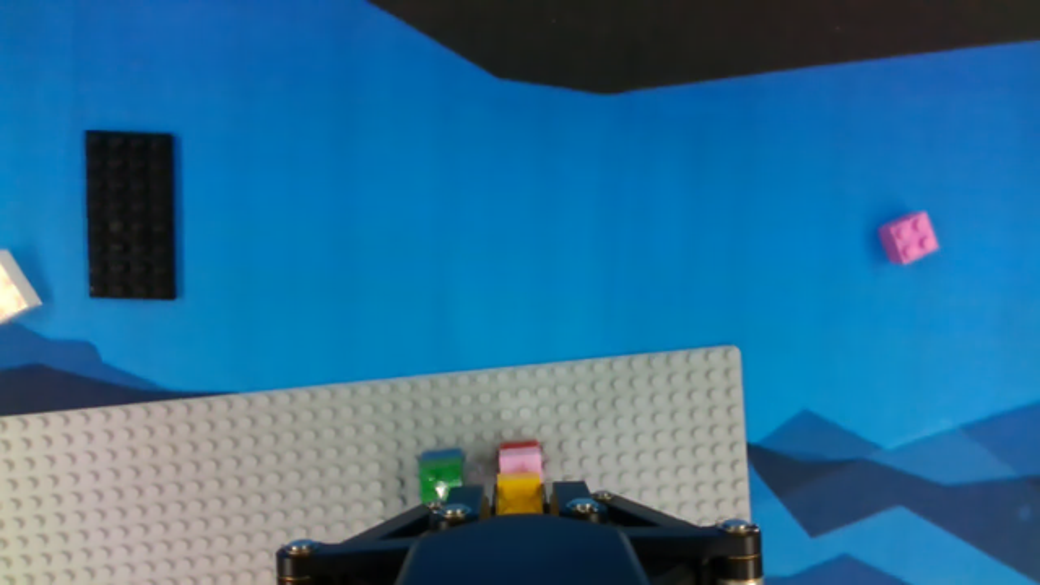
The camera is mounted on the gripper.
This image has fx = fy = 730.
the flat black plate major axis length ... 0.063 metres.
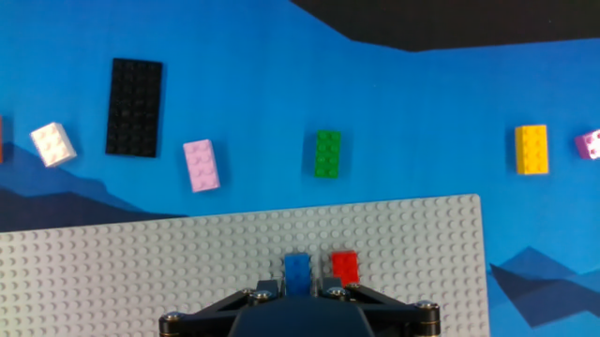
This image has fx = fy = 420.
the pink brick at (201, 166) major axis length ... 0.032 metres.
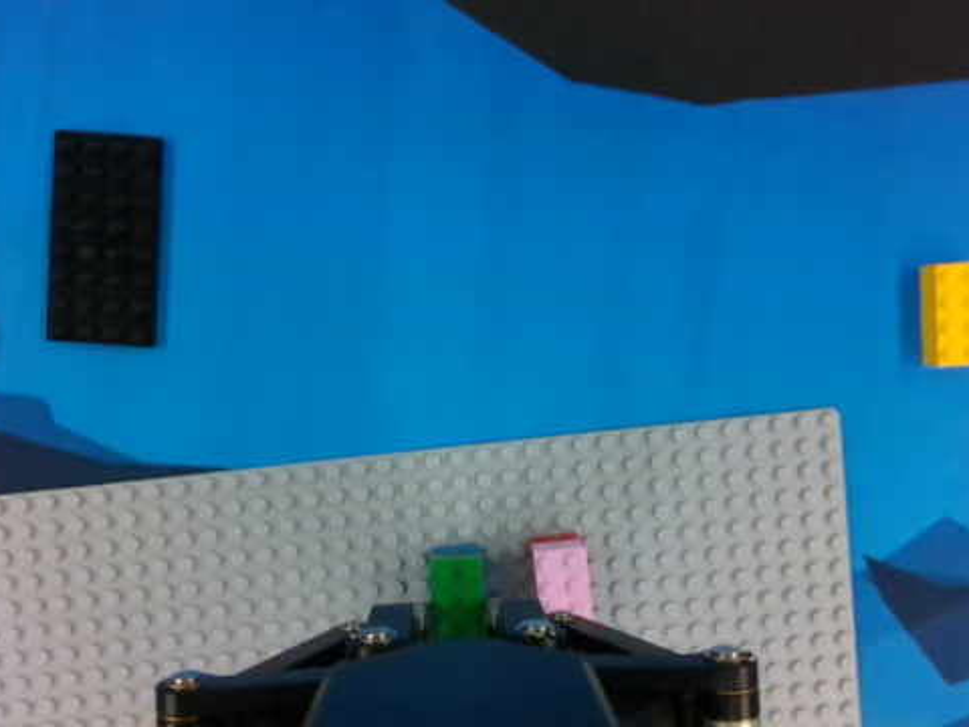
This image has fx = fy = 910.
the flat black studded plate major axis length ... 0.064 metres.
